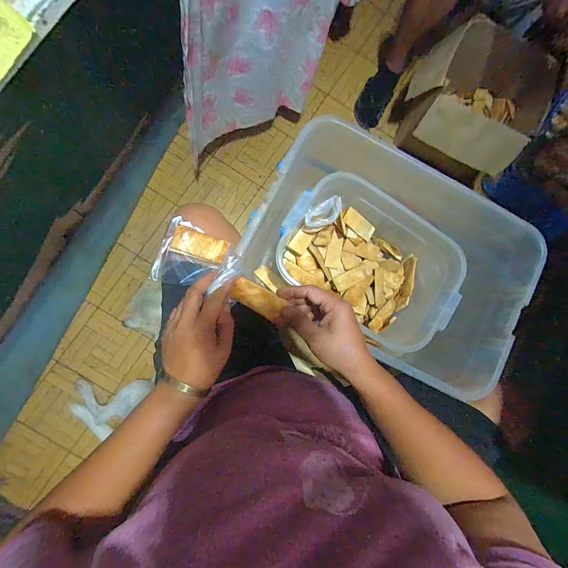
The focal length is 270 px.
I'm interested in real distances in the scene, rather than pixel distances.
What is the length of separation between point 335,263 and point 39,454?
111.6 centimetres

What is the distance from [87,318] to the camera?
89.5 cm

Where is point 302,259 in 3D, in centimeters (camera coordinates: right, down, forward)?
(4.2, -5.5, 61.8)

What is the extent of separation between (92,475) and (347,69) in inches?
52.63

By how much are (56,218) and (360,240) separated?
907mm

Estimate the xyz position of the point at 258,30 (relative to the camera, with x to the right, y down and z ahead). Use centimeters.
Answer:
(-5.7, -57.5, 63.6)

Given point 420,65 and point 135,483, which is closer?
point 135,483

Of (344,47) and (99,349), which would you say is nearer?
(99,349)

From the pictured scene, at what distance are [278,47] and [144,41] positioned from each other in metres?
0.404

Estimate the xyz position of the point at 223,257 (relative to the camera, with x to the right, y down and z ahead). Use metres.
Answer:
(-0.085, -0.037, 0.386)

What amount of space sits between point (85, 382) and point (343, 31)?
1550 millimetres

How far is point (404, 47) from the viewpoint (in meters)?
0.916

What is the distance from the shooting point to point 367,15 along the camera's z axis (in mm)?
1092

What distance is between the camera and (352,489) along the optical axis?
0.221 m

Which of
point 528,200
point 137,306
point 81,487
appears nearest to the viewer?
point 81,487

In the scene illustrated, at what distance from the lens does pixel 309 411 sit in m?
0.350

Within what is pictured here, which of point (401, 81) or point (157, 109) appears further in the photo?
point (401, 81)

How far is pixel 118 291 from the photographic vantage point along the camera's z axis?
0.920 meters

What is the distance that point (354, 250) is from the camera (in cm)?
61.9

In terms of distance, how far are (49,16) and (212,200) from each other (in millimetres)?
647

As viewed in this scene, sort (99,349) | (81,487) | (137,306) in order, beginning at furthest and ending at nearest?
(99,349), (137,306), (81,487)

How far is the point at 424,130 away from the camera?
89.4 cm

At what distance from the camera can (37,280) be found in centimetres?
85.6
